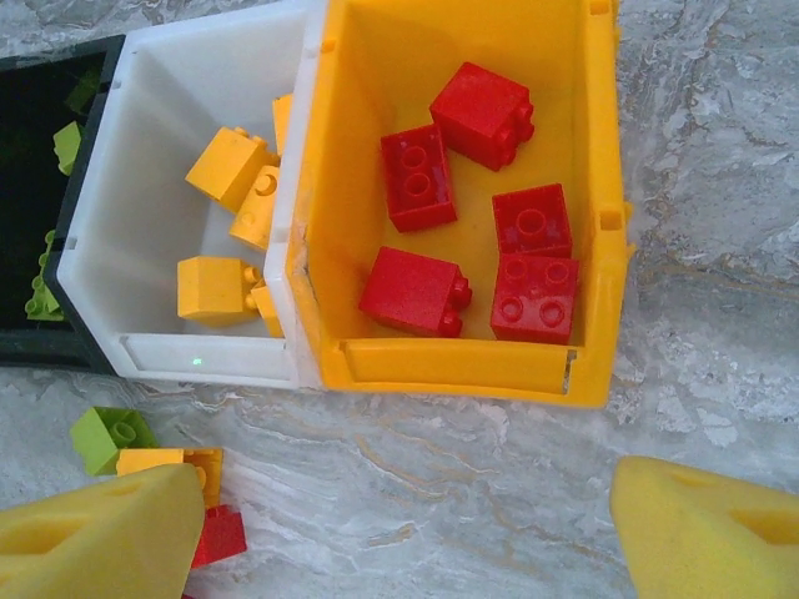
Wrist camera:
Query: A person stands in front of the camera, facing it. Which of their hands, right or left, is farther from the white container at <201, 75>?
Result: left
Query: Which direction of camera yaw, right or left, would bring the white container at <201, 75> closer to the middle of the image?
Result: left
